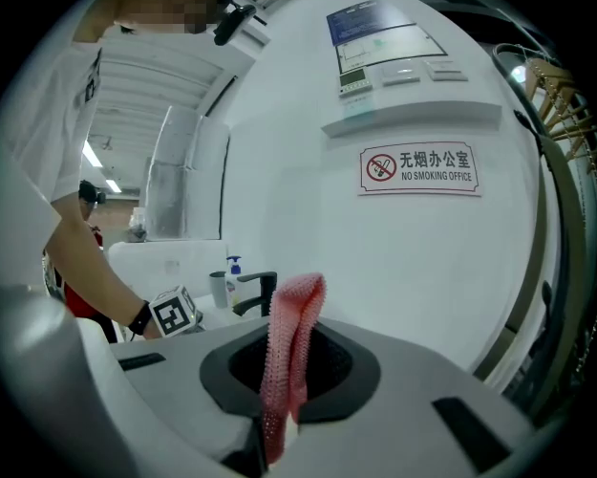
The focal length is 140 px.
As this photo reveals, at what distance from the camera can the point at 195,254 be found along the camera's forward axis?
55.3 centimetres

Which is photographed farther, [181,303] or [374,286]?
[374,286]

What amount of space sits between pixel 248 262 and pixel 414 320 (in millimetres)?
552

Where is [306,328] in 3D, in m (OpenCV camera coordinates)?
(0.005, 0.056, 0.082)

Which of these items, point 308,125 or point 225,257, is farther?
point 225,257

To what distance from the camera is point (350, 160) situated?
31.9 cm

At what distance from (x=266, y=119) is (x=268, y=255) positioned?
0.578 meters

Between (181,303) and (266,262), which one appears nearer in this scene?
(181,303)

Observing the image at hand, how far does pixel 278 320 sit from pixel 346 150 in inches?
15.38

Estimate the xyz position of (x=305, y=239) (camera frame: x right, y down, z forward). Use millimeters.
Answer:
(19, 1, 399)

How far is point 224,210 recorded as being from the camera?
0.685 m

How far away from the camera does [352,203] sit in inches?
12.55

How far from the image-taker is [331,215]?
0.351 meters

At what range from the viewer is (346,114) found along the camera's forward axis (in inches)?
10.59

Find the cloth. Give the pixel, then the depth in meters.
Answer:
[295,319], 0.081 meters

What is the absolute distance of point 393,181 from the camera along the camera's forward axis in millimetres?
262

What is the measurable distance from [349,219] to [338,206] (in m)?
0.043

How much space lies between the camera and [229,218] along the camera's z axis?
65.2 centimetres
